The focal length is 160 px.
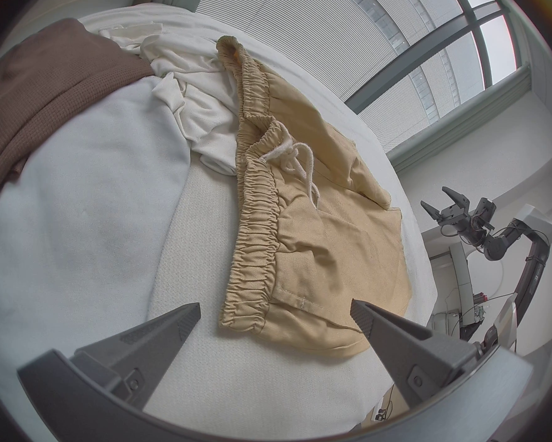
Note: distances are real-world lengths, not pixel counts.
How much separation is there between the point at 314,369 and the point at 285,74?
676mm

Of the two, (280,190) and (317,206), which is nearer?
(280,190)

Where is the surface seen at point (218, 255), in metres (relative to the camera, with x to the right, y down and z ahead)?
(-0.043, 0.025, 0.115)

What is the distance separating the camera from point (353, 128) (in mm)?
621

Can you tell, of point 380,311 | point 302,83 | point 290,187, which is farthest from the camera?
point 302,83

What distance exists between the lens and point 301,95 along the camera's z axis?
0.153 metres

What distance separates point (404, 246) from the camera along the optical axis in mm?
394

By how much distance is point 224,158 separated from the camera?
13.3cm

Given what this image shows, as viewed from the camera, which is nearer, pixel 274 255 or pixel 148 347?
pixel 148 347

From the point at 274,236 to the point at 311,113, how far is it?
0.482 feet

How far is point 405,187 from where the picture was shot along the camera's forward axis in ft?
5.250

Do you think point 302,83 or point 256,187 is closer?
point 256,187

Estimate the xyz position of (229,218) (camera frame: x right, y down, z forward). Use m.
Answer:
(-0.039, -0.002, 0.132)

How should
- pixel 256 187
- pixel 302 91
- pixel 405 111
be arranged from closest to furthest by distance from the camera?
pixel 256 187 → pixel 302 91 → pixel 405 111

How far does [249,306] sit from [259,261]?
0.103 feet

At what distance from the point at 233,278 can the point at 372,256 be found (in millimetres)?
242

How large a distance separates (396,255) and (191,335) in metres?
0.388

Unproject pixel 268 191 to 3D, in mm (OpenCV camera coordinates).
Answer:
(-6, -25, 134)

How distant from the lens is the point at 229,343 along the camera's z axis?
3.54 inches

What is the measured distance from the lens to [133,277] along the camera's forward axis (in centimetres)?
7.0

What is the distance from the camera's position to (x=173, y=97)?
0.341 feet

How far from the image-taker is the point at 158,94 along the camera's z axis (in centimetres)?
9.4

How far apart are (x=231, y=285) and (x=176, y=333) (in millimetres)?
44
